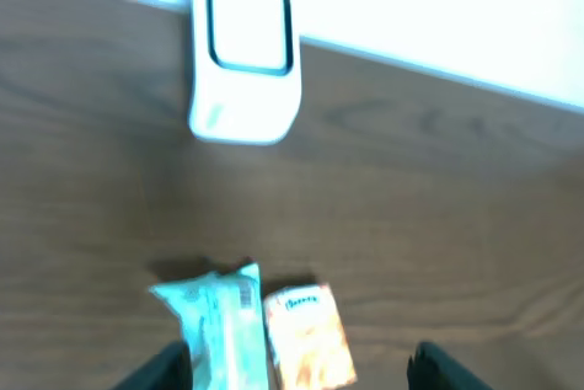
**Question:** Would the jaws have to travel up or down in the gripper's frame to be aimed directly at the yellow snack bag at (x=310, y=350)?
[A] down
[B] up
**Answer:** [A] down

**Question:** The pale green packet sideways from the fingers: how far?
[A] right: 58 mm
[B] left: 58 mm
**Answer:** [B] left: 58 mm

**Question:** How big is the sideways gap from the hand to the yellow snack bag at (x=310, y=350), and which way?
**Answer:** right: 10 mm

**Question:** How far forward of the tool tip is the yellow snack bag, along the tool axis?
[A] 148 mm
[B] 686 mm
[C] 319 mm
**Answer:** [A] 148 mm

